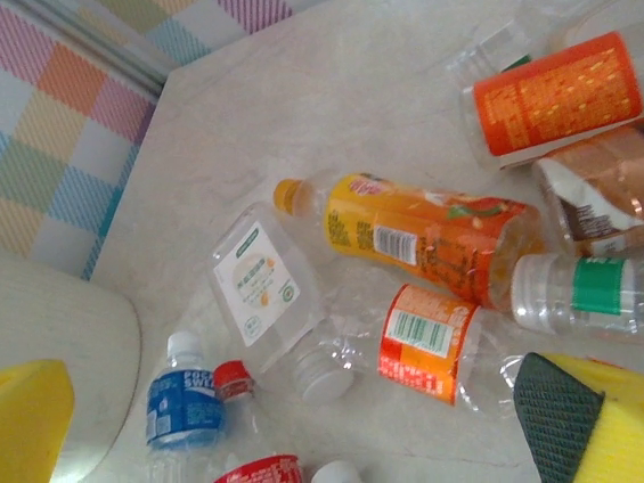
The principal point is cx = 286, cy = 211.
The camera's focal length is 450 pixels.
If the gripper's fingertips are the origin and the axes are the camera's (x right, y down, z forward), what are the yellow-orange bottle's coordinates in centimeters?

(9.2, -1.8, 14.4)

